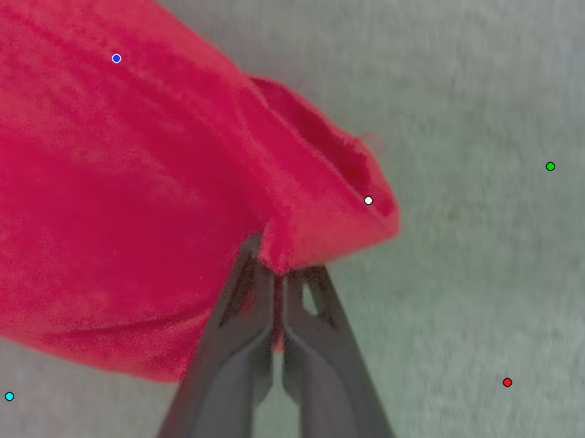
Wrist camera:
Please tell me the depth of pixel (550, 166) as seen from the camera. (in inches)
4.9 inches
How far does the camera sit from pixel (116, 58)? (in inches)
4.2 inches
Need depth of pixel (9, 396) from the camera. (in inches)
4.7 inches
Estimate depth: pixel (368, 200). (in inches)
4.6 inches
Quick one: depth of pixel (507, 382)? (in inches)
5.1 inches
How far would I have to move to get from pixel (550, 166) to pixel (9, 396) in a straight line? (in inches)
5.4 inches
